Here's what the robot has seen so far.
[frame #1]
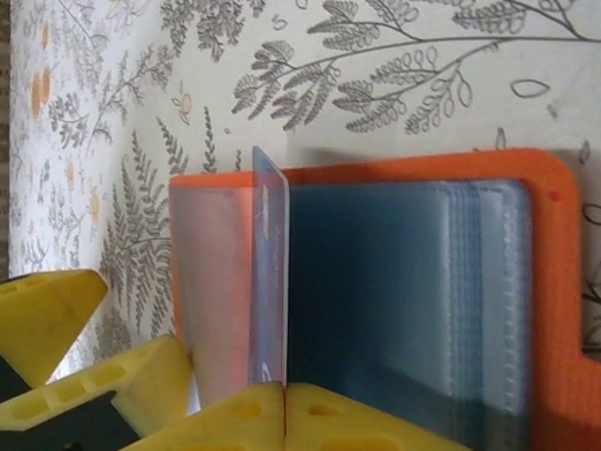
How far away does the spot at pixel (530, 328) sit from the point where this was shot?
81 millimeters, roughly.
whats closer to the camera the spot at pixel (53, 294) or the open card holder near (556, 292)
The open card holder near (556, 292) is closer.
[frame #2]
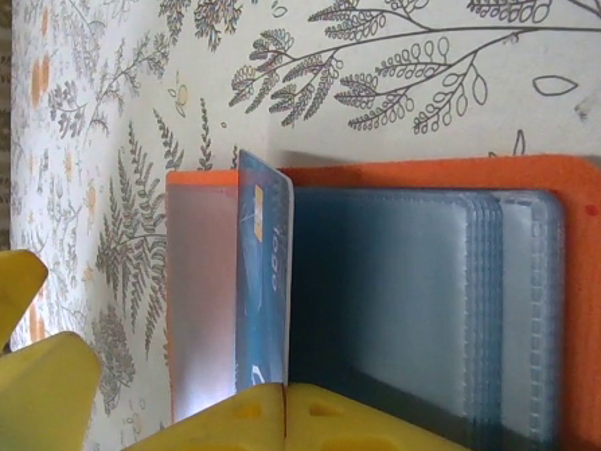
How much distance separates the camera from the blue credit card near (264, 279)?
I'd say 114 millimeters.
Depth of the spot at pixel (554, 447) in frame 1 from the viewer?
Around 80 millimeters.
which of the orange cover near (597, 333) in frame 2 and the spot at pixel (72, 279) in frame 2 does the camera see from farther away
The spot at pixel (72, 279) in frame 2 lies farther out.
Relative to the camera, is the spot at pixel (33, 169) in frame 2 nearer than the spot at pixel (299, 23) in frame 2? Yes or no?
No.
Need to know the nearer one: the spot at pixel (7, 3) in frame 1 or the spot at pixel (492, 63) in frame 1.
The spot at pixel (492, 63) in frame 1.
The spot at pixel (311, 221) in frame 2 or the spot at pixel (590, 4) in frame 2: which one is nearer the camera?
That's the spot at pixel (590, 4) in frame 2.
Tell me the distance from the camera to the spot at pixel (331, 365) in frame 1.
Maybe 113 millimeters.
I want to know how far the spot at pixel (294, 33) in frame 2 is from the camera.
129 millimeters or so.
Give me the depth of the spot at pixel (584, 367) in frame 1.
77 millimeters from the camera.
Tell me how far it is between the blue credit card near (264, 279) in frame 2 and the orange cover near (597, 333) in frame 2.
I get 64 millimeters.
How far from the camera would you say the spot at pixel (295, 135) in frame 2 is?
Looks like 130 millimeters.
